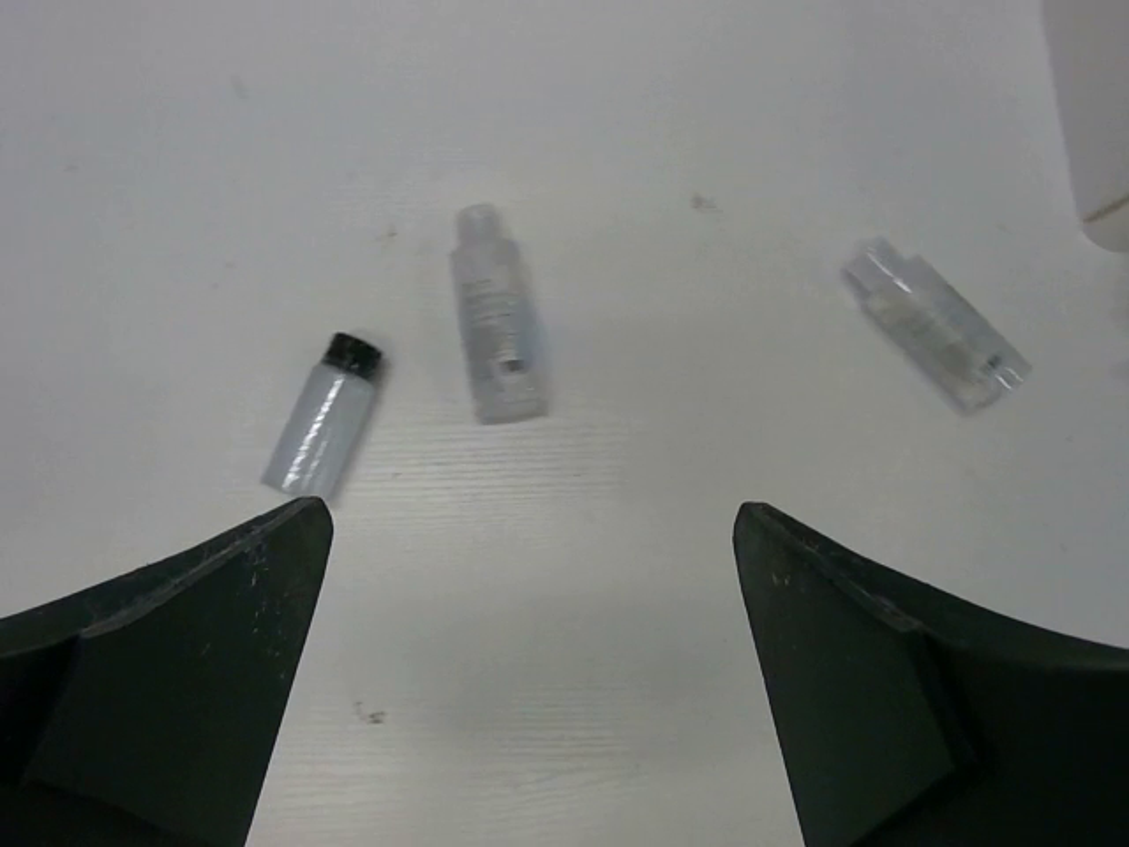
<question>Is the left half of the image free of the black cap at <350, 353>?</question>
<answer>No.</answer>
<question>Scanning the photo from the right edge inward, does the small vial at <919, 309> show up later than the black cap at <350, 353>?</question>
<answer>No.</answer>
